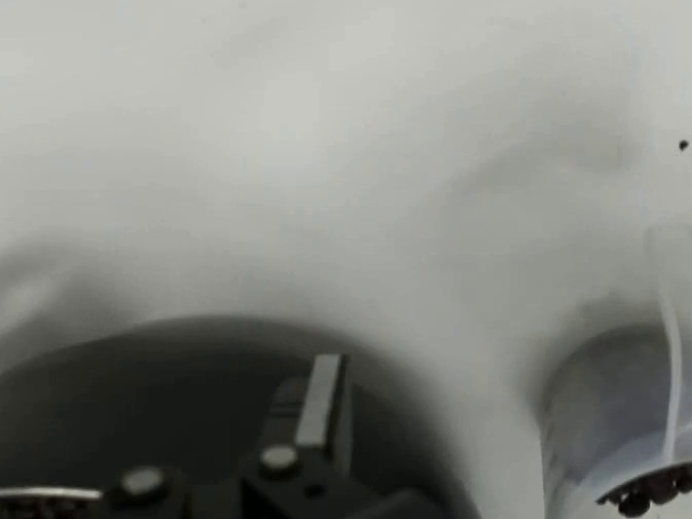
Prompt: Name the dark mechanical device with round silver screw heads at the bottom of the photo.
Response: a robot gripper

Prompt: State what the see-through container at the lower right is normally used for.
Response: holding small items or liquids

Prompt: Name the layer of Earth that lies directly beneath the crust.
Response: the mantle

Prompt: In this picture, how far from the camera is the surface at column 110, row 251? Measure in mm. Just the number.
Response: 287

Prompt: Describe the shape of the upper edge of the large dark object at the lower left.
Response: curved, like an arc

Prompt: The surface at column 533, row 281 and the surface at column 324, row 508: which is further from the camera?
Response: surface at column 533, row 281

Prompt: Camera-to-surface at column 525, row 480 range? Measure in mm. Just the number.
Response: 308

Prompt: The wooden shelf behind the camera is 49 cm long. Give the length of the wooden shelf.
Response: 49 cm

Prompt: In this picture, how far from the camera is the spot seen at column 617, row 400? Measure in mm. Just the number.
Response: 239

